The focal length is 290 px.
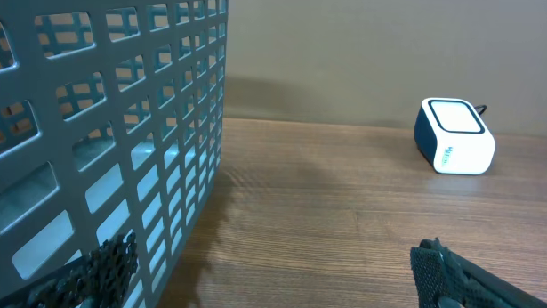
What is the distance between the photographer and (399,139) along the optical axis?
1.871 feet

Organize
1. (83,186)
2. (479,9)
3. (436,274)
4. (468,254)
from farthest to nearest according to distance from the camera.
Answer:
(479,9) → (468,254) → (83,186) → (436,274)

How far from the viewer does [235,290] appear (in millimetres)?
275

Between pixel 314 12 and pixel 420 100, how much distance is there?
279 millimetres

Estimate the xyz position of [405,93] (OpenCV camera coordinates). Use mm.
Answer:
(268, -124, 587)

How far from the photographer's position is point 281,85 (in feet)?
1.971

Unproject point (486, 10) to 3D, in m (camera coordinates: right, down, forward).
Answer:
(0.375, -0.252, 0.504)

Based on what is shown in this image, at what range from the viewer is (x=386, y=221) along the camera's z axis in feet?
1.198

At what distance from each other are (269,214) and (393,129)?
37.5 cm

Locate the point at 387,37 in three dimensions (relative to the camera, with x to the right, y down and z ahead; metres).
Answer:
(0.213, -0.217, 0.540)

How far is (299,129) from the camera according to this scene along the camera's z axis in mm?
594

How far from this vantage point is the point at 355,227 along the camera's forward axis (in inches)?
13.93

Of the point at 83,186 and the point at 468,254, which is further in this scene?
the point at 468,254

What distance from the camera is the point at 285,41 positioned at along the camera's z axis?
0.556m

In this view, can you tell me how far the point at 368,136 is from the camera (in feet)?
1.884

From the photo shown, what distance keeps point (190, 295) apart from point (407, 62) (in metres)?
0.542

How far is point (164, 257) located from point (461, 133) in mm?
454

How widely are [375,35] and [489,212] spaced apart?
0.352m

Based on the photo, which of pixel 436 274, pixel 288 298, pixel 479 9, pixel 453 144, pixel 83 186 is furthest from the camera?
pixel 479 9

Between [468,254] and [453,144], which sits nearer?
[468,254]

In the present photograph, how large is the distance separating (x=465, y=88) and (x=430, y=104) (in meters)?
0.142

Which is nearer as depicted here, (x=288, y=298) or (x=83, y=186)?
(x=83, y=186)

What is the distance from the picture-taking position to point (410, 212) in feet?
1.253
